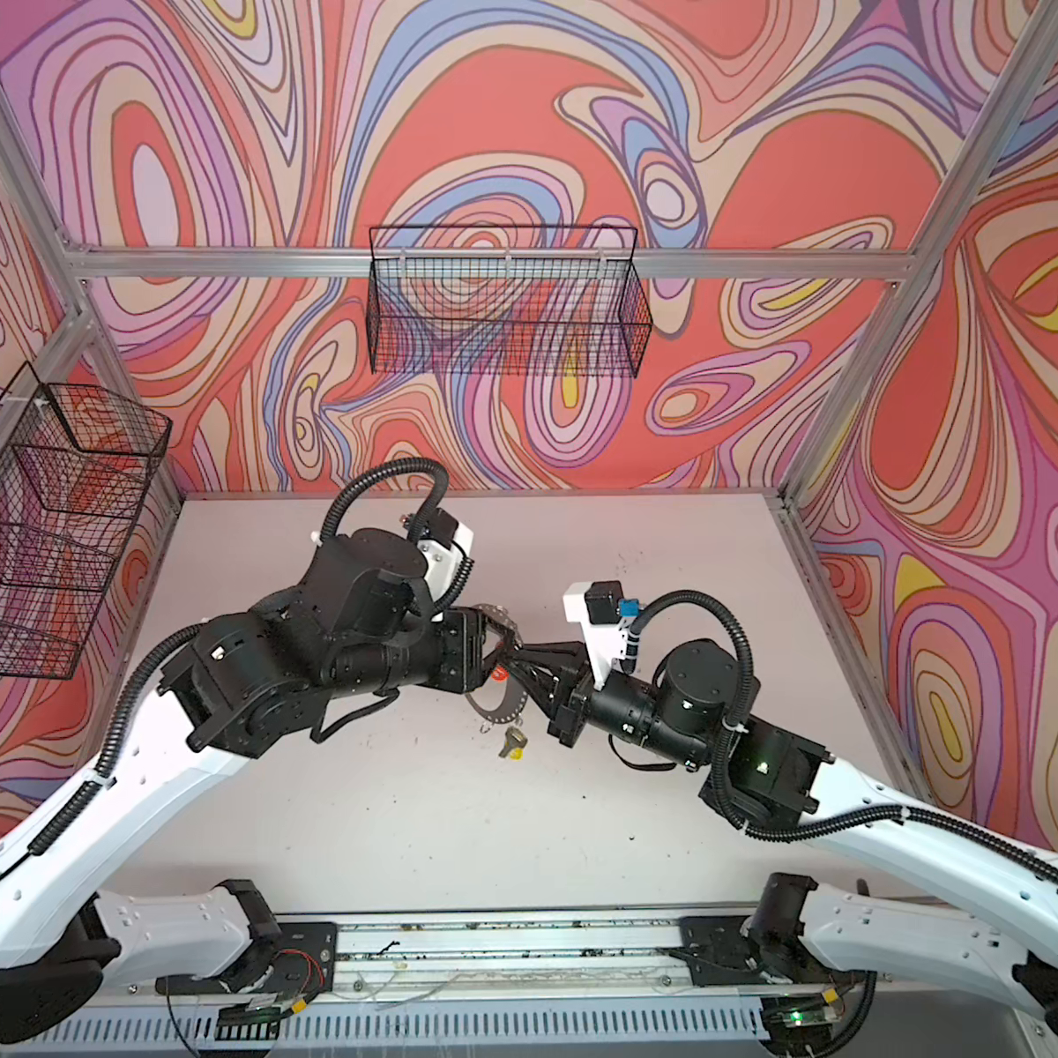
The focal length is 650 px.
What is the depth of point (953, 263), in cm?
88.6
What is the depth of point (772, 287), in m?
0.982
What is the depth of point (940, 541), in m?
0.899
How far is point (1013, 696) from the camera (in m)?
0.778
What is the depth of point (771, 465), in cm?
126.1
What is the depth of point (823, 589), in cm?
115.6
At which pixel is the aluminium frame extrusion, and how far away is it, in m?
(84, 250), 0.894 m
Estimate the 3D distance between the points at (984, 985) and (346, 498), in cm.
60.9
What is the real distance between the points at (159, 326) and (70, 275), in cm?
13.1
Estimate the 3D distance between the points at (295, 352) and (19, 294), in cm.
37.2
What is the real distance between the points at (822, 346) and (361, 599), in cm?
99.3
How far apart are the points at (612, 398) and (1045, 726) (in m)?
0.738
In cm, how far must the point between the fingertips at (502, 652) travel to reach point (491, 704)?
6.3
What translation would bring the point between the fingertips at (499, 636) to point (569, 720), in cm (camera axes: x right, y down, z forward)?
6.0, 7.0, -3.6
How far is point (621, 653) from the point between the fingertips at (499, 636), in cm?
11.1
